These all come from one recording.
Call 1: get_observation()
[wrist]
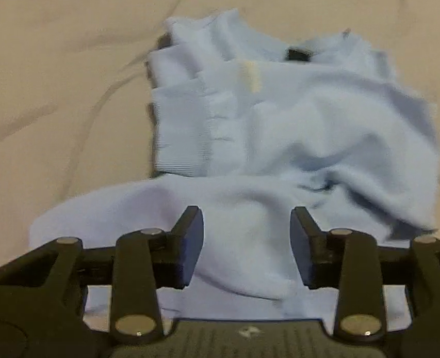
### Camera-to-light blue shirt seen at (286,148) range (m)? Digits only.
0.380

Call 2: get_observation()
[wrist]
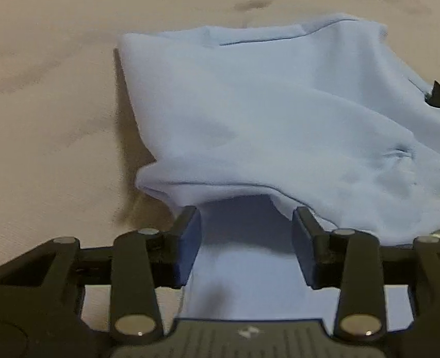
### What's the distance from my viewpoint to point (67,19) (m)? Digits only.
0.299

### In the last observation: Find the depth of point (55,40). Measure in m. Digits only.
0.290

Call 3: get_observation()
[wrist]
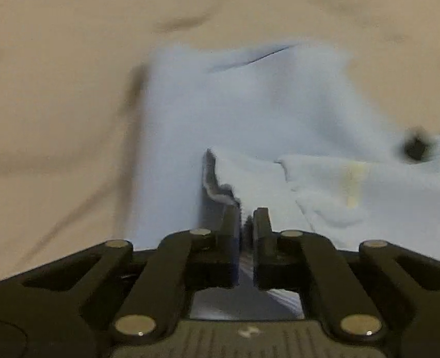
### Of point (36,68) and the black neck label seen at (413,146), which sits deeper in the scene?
black neck label seen at (413,146)

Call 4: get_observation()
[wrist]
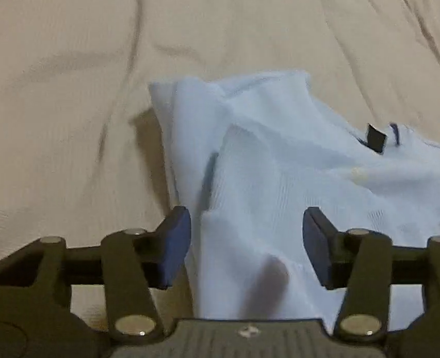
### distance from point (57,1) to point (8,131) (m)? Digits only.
0.144

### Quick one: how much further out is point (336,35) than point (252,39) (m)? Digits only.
0.103

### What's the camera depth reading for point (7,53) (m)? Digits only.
0.248

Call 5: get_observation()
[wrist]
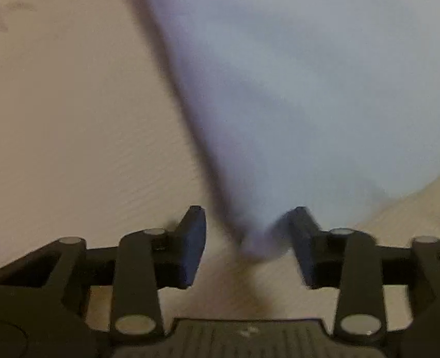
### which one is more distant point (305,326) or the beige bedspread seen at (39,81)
beige bedspread seen at (39,81)

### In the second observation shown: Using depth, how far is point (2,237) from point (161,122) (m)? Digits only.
0.136

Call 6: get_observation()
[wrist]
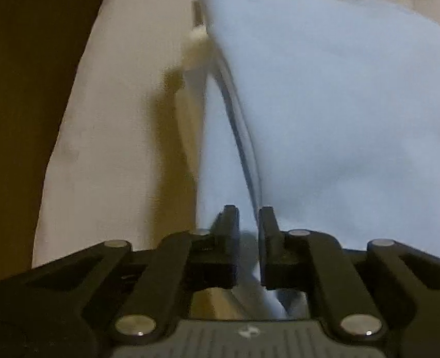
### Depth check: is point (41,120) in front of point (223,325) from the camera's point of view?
No.

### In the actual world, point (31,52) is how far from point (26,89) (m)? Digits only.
0.134

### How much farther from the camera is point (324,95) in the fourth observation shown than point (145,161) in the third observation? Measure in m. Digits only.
0.189

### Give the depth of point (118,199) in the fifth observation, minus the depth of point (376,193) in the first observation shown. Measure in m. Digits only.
-0.170

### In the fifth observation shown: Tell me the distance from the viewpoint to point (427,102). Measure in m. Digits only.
0.212

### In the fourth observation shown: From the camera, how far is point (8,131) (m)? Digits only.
0.224

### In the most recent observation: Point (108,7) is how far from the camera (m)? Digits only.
0.317

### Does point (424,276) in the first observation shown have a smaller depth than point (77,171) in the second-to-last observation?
Yes.

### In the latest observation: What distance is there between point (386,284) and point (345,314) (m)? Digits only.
0.019

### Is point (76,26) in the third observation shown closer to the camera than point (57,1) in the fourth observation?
Yes.

